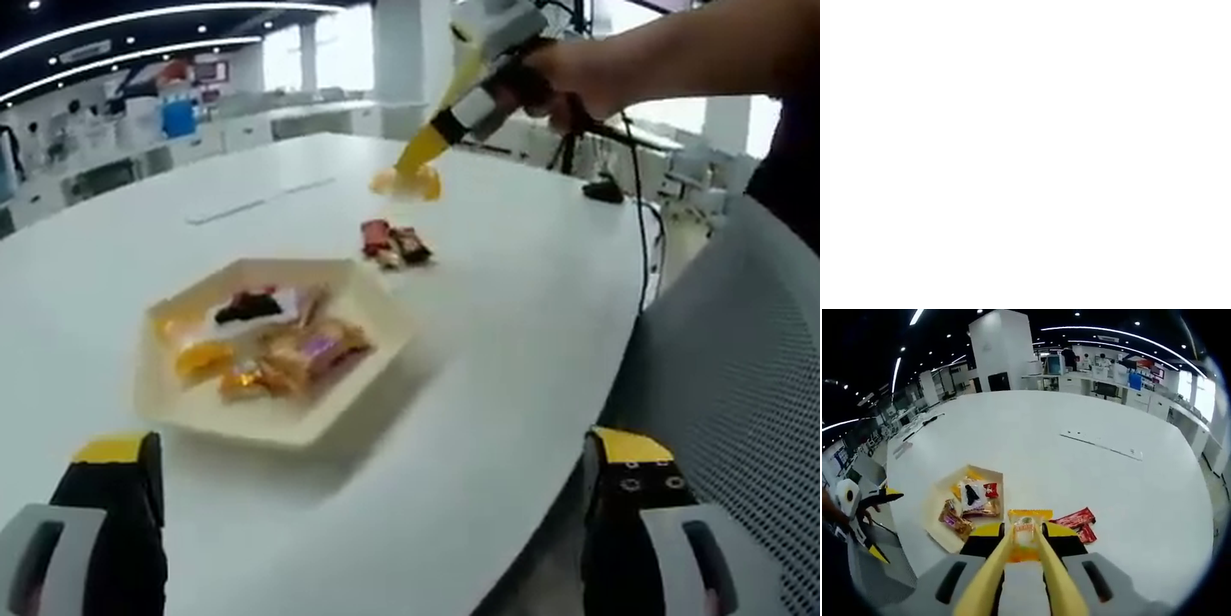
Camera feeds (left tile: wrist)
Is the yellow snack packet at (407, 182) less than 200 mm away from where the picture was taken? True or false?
false
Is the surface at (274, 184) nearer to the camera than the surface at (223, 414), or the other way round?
the surface at (223, 414)
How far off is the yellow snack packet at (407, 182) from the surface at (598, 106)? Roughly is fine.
about 184 mm
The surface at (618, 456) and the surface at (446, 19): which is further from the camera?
the surface at (446, 19)
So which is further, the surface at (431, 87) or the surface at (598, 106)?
the surface at (431, 87)
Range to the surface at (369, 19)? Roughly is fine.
about 4038 mm
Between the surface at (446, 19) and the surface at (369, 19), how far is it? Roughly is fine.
about 1450 mm
